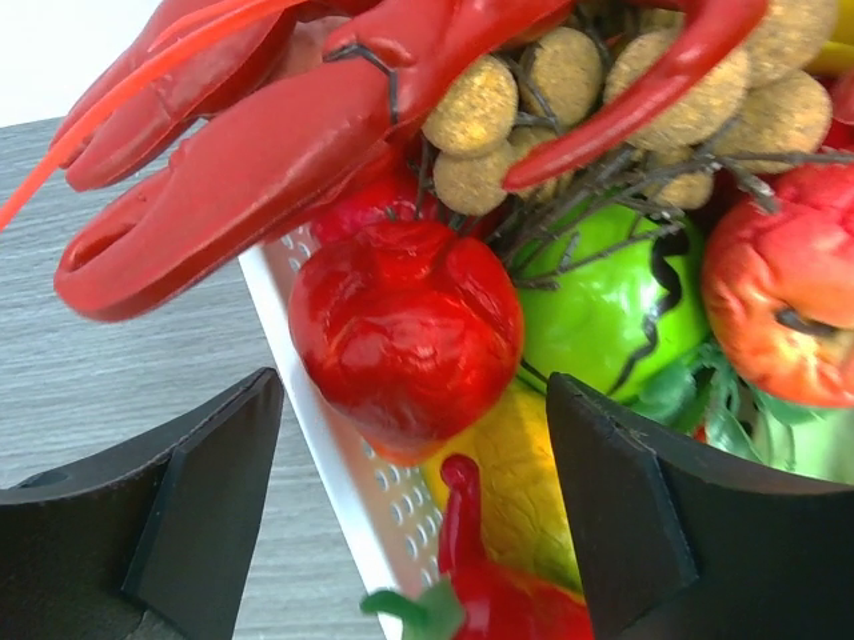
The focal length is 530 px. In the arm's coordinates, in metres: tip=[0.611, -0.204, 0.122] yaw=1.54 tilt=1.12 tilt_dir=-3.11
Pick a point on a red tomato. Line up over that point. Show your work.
Red tomato: at (402, 335)
Going straight down, the gripper lands at: (416, 387)
Gap right in the picture ≈ 0.002 m
Gap up in the picture ≈ 0.007 m
Picture right, in the arm's axes = (cos(yaw), sin(yaw)) = (cos(1.54), sin(1.54)) = (0.031, 1.000)
Picture up, in the arm's axes = (-sin(yaw), cos(yaw)) = (-1.000, 0.031)
Move = gap right * picture right + gap up * picture up = 0.002 * (0.031, 1.000) + 0.007 * (-1.000, 0.031) = (-0.007, 0.002) m
Goal = tip + move = (0.611, -0.204) + (-0.007, 0.002) = (0.604, -0.202) m
Length of the move = sqrt((-0.007)^2 + 0.002^2) = 0.007 m
Already lined up (within 0.02 m)? 0.007 < 0.02, so yes
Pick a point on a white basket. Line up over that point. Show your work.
White basket: at (335, 455)
Going straight down, the gripper lands at: (416, 387)
Gap right in the picture ≈ -0.025 m
Gap up in the picture ≈ -0.019 m
Picture right, in the arm's axes = (cos(yaw), sin(yaw)) = (cos(1.54), sin(1.54)) = (0.031, 1.000)
Picture up, in the arm's axes = (-sin(yaw), cos(yaw)) = (-1.000, 0.031)
Move = gap right * picture right + gap up * picture up = -0.025 * (0.031, 1.000) + (-0.019) * (-1.000, 0.031) = (0.018, -0.026) m
Goal = tip + move = (0.611, -0.204) + (0.018, -0.026) = (0.629, -0.230) m
Length of the move = sqrt(0.018^2 + (-0.026)^2) = 0.032 m
Already lined up (within 0.02 m)? 0.032 >= 0.02, so no
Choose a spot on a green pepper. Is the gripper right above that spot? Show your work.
Green pepper: at (601, 307)
Going straight down, the gripper lands at: (416, 387)
Gap right in the picture ≈ 0.054 m
Gap up in the picture ≈ 0.024 m
Picture right, in the arm's axes = (cos(yaw), sin(yaw)) = (cos(1.54), sin(1.54)) = (0.031, 1.000)
Picture up, in the arm's axes = (-sin(yaw), cos(yaw)) = (-1.000, 0.031)
Move = gap right * picture right + gap up * picture up = 0.054 * (0.031, 1.000) + 0.024 * (-1.000, 0.031) = (-0.022, 0.055) m
Goal = tip + move = (0.611, -0.204) + (-0.022, 0.055) = (0.589, -0.149) m
Length of the move = sqrt((-0.022)^2 + 0.055^2) = 0.059 m
Lined up (within 0.02 m)? 0.059 >= 0.02, so no
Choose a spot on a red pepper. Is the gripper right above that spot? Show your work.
Red pepper: at (521, 615)
Going straight down, the gripper lands at: (416, 387)
Gap right in the picture ≈ 0.027 m
Gap up in the picture ≈ -0.057 m
Picture right, in the arm's axes = (cos(yaw), sin(yaw)) = (cos(1.54), sin(1.54)) = (0.031, 1.000)
Picture up, in the arm's axes = (-sin(yaw), cos(yaw)) = (-1.000, 0.031)
Move = gap right * picture right + gap up * picture up = 0.027 * (0.031, 1.000) + (-0.057) * (-1.000, 0.031) = (0.058, 0.025) m
Goal = tip + move = (0.611, -0.204) + (0.058, 0.025) = (0.669, -0.179) m
Length of the move = sqrt(0.058^2 + 0.025^2) = 0.063 m
Lined up (within 0.02 m)? 0.063 >= 0.02, so no
